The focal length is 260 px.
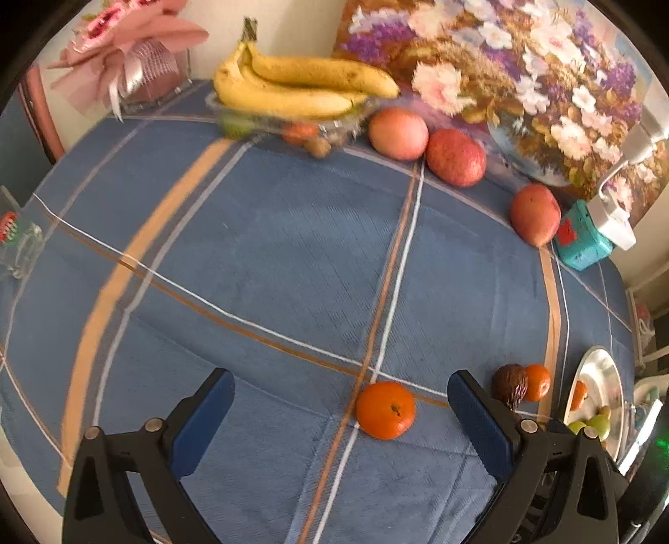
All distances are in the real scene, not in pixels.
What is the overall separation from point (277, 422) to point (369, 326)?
0.095 m

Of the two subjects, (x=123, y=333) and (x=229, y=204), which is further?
(x=229, y=204)

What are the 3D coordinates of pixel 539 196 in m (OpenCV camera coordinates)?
(0.242, -0.117, 0.222)

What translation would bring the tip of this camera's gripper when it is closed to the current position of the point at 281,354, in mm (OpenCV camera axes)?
(-39, 6, 40)

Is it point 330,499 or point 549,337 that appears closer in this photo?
point 330,499

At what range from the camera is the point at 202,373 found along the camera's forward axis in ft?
0.505

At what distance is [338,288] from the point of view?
0.642 ft

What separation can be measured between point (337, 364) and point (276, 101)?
0.814ft

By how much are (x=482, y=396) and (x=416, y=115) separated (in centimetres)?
29.2

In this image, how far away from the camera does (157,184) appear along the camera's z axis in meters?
0.206

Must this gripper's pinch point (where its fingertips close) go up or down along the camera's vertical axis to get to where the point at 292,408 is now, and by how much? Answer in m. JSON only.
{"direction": "down", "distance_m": 0.041}

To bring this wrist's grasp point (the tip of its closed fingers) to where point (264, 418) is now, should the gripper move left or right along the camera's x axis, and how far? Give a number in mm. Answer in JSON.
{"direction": "left", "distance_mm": 49}

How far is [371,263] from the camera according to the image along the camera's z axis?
0.685 ft

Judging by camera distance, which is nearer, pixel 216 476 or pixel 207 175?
pixel 216 476

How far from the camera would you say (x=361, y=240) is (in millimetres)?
215

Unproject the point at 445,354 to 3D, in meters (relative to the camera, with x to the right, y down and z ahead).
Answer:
(0.086, 0.048, 0.190)

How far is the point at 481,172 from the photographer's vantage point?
0.247 meters

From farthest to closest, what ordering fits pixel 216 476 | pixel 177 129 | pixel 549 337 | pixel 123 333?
pixel 177 129
pixel 549 337
pixel 123 333
pixel 216 476

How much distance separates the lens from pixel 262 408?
0.154m

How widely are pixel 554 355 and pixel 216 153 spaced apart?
0.442 meters

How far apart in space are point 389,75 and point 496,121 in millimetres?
150

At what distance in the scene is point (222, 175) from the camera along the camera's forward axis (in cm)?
22.1

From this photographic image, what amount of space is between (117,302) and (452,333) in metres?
0.283

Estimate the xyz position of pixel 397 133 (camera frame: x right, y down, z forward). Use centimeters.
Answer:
(6.5, -17.6, 23.8)

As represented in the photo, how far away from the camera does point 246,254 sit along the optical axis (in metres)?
0.193

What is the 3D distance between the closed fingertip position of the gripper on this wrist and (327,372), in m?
0.045

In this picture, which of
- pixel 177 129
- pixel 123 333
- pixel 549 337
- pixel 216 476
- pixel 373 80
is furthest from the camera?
pixel 177 129
